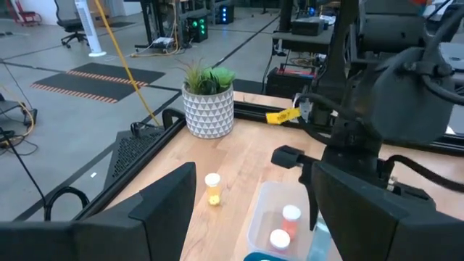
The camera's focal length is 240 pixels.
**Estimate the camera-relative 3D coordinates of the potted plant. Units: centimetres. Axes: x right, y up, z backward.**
(-6.3, 10.6, -55.2)

